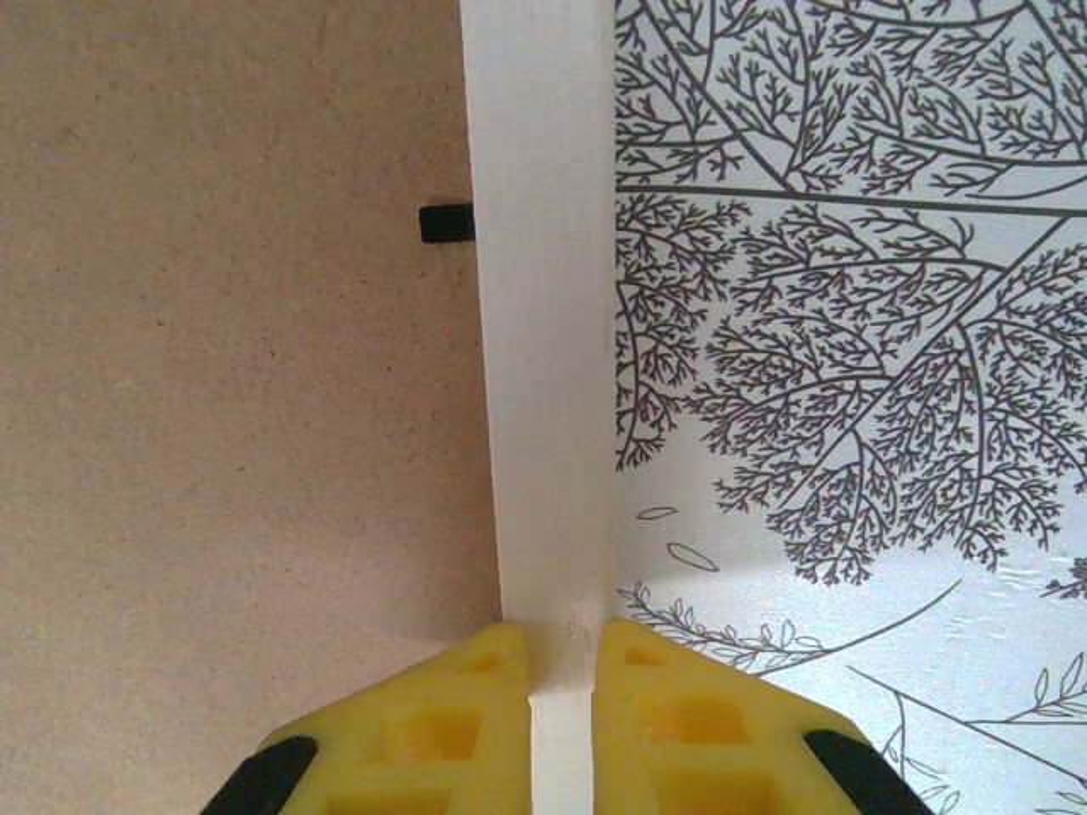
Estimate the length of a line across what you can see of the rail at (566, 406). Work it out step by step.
True size ~ 1.6 cm
Opposite edges: (487, 407), (611, 406)
Size in pixels = sqrt((611 - 487)**2 + (407 - 406)**2) = 124 px
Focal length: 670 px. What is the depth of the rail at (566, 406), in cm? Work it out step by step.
Distance from the camera = focal length * true size / size in pixels = 670 * 1.6 / 124 = 8.6 cm
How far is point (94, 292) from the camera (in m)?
0.09
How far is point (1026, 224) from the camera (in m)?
0.08
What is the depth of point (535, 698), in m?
0.10
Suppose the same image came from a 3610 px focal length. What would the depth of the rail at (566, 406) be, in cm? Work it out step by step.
Distance from the camera = focal length * true size / size in pixels = 3610 * 1.6 / 124 = 46.6 cm
